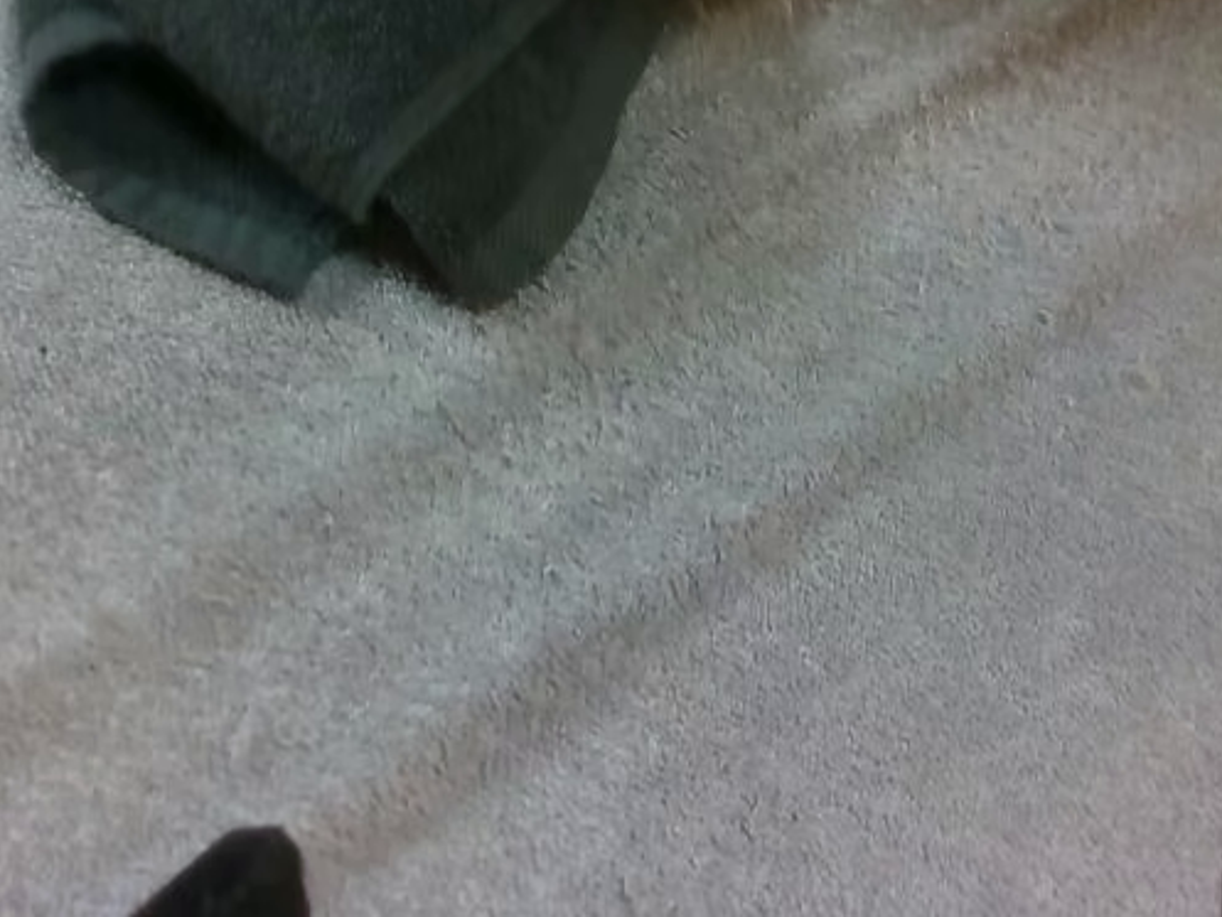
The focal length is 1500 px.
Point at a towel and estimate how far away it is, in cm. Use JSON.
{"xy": [338, 8], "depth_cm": 34.1}
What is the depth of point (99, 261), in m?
0.328
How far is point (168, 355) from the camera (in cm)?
32.2
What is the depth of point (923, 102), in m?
0.402
